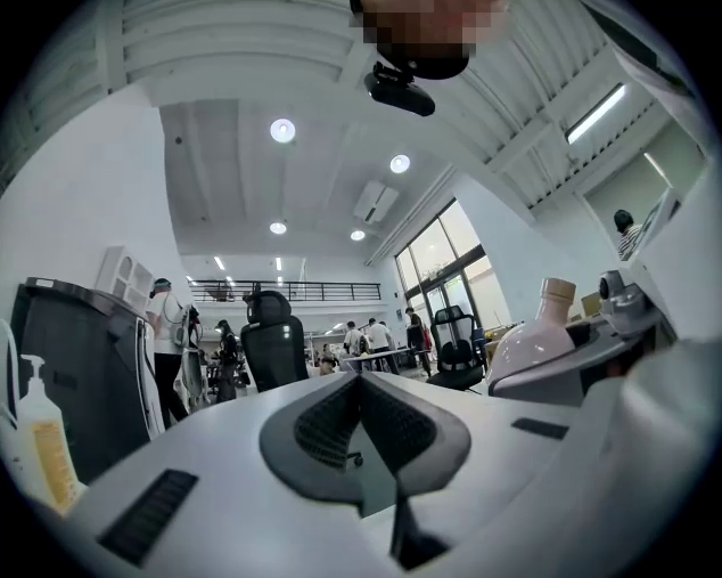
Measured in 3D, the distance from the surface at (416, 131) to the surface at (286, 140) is 3.0 m.
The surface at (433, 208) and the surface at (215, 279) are 7.9 m apart.
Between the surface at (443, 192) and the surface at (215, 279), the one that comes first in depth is the surface at (443, 192).
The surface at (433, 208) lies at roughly 4.9 m from the camera.
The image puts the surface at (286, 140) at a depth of 2.7 m.
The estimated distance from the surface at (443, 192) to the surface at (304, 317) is 6.0 m.
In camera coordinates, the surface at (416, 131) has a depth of 1.1 m.
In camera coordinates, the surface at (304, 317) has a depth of 6.0 m.
